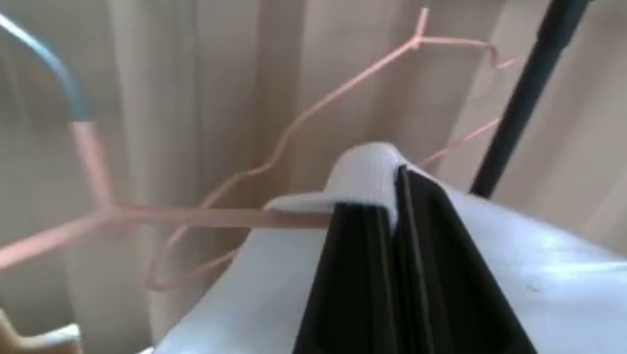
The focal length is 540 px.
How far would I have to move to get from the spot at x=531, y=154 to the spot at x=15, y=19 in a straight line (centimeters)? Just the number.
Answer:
63.3
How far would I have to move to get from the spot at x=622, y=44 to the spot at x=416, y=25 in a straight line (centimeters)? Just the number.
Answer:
22.1
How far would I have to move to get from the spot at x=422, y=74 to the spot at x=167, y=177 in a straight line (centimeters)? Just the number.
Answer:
37.4
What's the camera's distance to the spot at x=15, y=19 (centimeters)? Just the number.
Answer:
62.2
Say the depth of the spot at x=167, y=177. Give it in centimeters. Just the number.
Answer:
75.8
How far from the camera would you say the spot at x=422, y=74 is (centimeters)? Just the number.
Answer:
64.1
